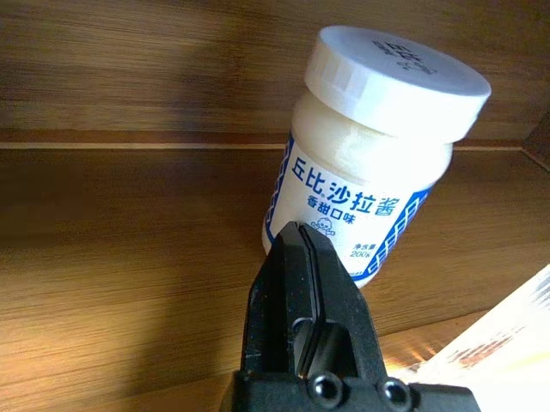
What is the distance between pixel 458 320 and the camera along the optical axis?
0.560 feet

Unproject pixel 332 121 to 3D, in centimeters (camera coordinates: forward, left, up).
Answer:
(10.2, -1.7, 2.6)

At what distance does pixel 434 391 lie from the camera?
60mm

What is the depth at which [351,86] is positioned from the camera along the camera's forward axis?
0.300ft

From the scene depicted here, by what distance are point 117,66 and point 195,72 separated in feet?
0.150

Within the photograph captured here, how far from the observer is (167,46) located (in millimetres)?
198

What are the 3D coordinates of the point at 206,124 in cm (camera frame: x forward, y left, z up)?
(24.1, 4.9, 6.0)

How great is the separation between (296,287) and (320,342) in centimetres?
1.3

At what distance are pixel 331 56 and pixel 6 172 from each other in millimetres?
194

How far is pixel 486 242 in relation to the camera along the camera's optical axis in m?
0.226

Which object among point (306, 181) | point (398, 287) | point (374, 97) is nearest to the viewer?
point (374, 97)

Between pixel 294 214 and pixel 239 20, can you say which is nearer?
pixel 294 214

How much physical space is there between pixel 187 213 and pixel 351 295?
132 mm

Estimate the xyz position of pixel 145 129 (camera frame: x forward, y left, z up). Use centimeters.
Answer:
(23.1, 8.9, 5.4)

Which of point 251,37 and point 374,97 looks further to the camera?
point 251,37

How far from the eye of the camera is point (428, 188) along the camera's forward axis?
11.6 centimetres

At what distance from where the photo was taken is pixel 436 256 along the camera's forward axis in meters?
0.205

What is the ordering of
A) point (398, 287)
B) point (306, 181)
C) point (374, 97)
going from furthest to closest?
point (398, 287)
point (306, 181)
point (374, 97)

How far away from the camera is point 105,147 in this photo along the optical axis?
0.220 metres

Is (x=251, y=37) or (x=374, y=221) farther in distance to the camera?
(x=251, y=37)

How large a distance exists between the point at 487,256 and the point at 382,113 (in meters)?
0.173

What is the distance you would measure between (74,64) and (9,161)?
0.069m

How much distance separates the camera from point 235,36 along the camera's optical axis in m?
0.205
